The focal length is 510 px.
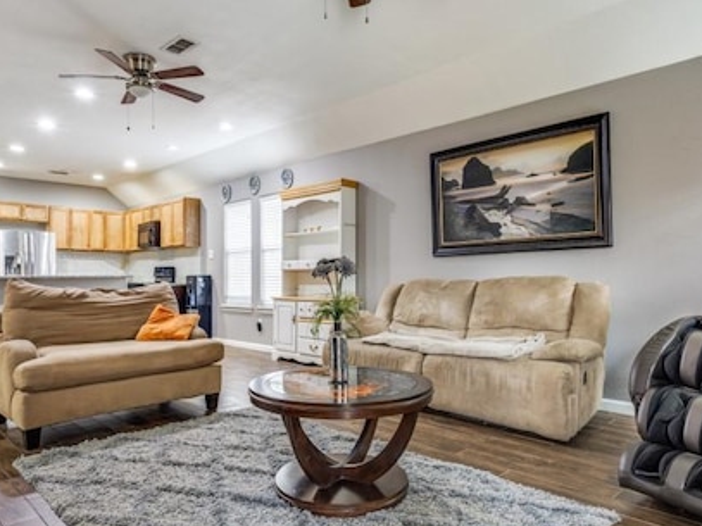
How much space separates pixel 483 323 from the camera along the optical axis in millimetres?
4219

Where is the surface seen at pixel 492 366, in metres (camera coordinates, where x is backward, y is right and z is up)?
(-3.50, 0.96, -0.71)

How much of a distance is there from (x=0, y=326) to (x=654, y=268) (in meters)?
4.83

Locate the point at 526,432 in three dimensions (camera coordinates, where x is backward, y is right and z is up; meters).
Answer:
(-3.41, 1.16, -1.13)

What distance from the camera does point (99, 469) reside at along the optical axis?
257 cm

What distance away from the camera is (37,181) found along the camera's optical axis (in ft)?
29.7

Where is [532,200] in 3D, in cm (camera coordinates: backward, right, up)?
(-436, 151, 52)

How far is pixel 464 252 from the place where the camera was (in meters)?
4.81

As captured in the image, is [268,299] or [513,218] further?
[268,299]

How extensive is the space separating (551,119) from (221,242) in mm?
5153

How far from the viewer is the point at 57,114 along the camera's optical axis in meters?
5.51

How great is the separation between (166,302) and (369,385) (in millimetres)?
2491

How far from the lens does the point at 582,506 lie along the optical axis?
229cm

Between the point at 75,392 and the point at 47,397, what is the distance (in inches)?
6.1

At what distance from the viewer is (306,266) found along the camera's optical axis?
6.18 metres

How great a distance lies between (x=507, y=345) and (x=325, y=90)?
292 cm

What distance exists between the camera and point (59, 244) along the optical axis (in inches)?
355

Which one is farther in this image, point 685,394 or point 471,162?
point 471,162

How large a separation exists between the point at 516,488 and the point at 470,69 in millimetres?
3247

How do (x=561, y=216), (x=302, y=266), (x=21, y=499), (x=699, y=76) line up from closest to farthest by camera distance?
(x=21, y=499) < (x=699, y=76) < (x=561, y=216) < (x=302, y=266)

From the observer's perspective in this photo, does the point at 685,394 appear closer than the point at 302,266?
Yes

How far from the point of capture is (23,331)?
351 centimetres

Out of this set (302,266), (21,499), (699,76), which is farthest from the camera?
(302,266)
